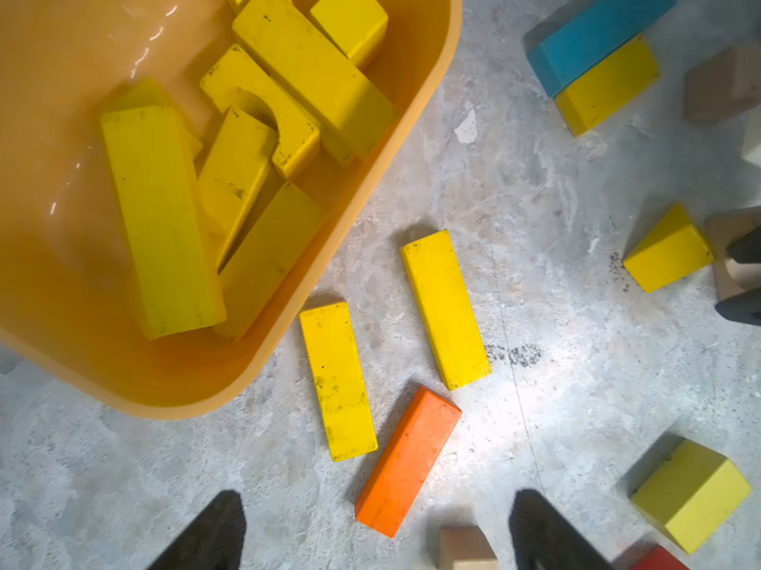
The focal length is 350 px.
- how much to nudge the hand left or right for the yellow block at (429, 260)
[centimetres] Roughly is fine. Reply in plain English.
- With respect to the gripper tips, the lateral displacement of the yellow block at (429, 260) is 3 centimetres right.
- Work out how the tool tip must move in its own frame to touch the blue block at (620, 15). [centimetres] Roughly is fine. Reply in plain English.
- In the end effector's own frame, reaching the blue block at (620, 15) takes a move of 15 centimetres right, 14 centimetres up and 20 centimetres forward.
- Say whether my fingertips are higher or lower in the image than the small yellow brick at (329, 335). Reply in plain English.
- In the image, the fingertips appear lower than the small yellow brick at (329, 335).
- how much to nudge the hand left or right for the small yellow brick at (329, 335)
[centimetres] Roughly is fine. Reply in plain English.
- With respect to the gripper tips, the lateral displacement of the small yellow brick at (329, 335) is 3 centimetres left.
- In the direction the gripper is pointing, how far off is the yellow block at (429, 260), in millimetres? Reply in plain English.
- Counting only the direction the gripper points, the yellow block at (429, 260) is ahead of the jaw tips by 138 millimetres.
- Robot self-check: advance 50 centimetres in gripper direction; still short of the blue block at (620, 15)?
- no
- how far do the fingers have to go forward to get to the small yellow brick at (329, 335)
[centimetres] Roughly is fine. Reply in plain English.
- The forward offset of the small yellow brick at (329, 335) from the gripper's fingertips along the approach axis is 12 centimetres.
